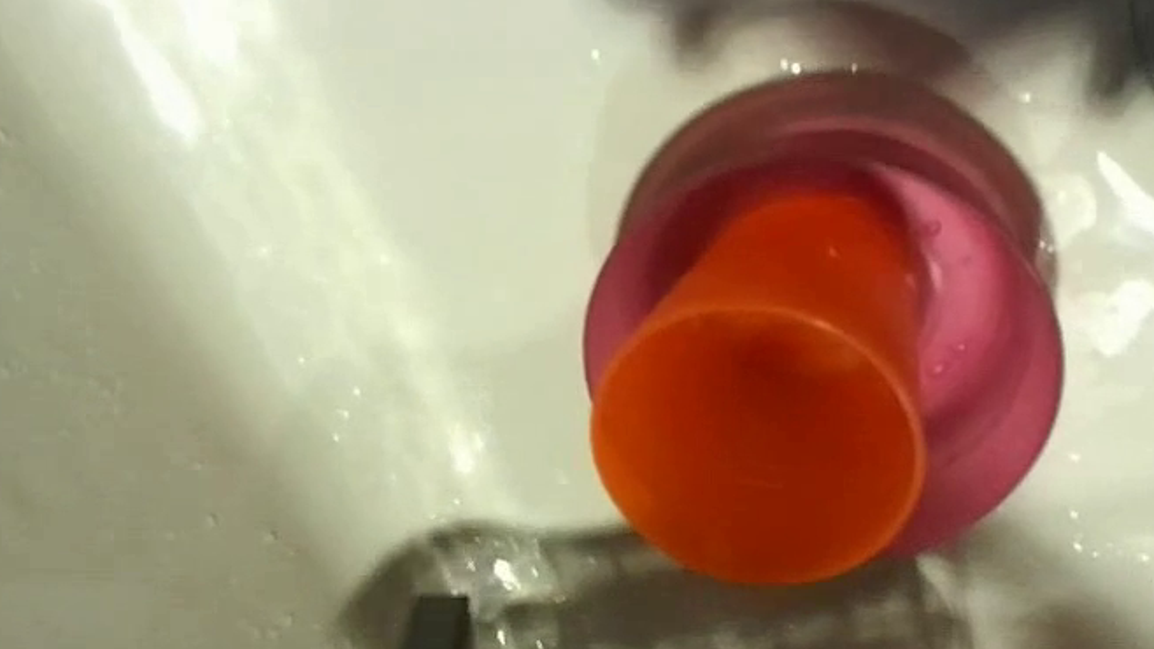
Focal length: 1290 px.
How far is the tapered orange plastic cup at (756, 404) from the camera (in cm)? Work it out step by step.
Real size ≈ 9.1 cm
Edges: (751, 203), (762, 582)
Size in the image = √((762 − 751)² + (582 − 203)²) = 379 px
Depth = focal length × real size ÷ size in the image = 1290 × 9.1 ÷ 379 = 31.0 cm
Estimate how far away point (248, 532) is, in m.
0.409
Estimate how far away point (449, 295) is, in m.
0.392
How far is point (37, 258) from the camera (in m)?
0.355
